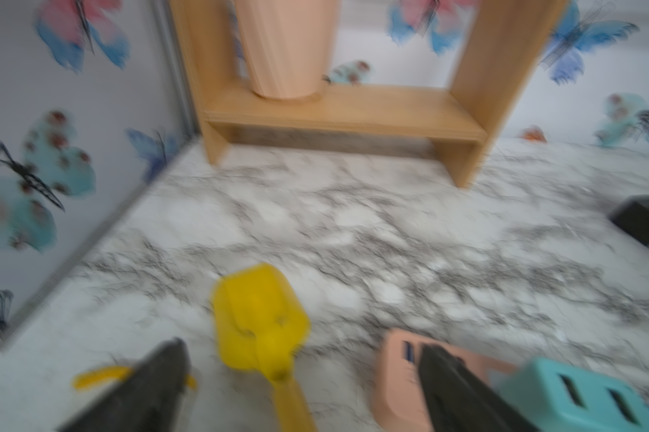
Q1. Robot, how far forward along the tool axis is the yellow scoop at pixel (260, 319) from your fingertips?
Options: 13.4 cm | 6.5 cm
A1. 6.5 cm

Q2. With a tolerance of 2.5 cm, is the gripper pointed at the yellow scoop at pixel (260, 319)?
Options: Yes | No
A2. No

